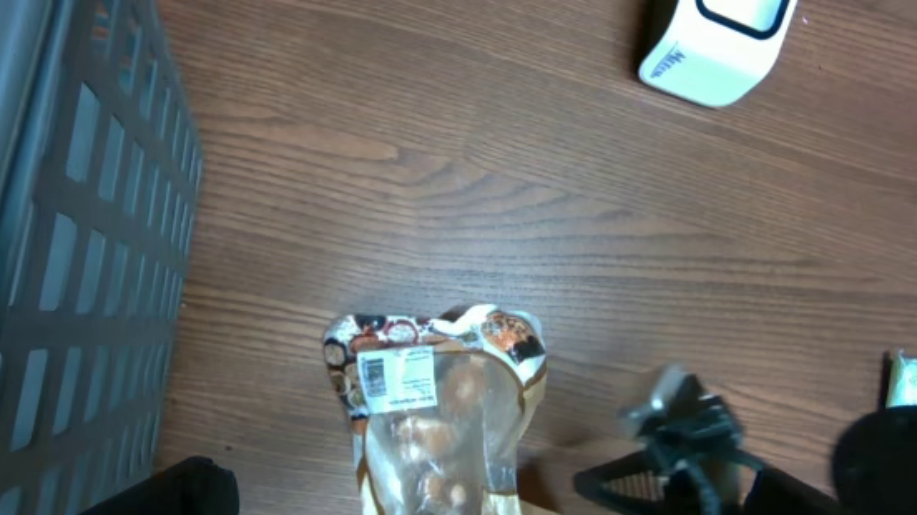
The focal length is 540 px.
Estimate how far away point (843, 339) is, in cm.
47.0
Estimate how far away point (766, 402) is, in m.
0.45
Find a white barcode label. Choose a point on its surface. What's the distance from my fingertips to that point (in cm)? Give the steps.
Where the fingertips would meet: pixel (481, 491), depth ≈ 9.5 cm
White barcode label: pixel (396, 371), depth ≈ 34.0 cm
Forward = object depth - fingertip depth = 34.0 - 9.5 = 24.5 cm
Right of the fingertips ≈ -5.6 cm
Down from the fingertips ≈ 1.1 cm
Straight-line distance = √(forward² + right² + down²) = √(24.5² + (-5.6)² + 1.1²) = 25.2 cm
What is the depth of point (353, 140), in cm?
37.5
